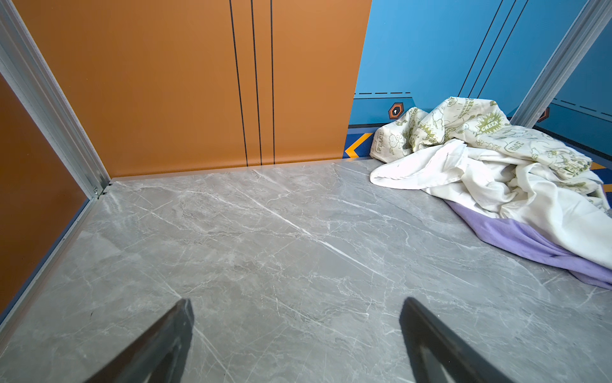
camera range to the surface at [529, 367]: 258 millimetres
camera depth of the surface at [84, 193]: 475 millimetres
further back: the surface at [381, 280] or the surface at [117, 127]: the surface at [117, 127]
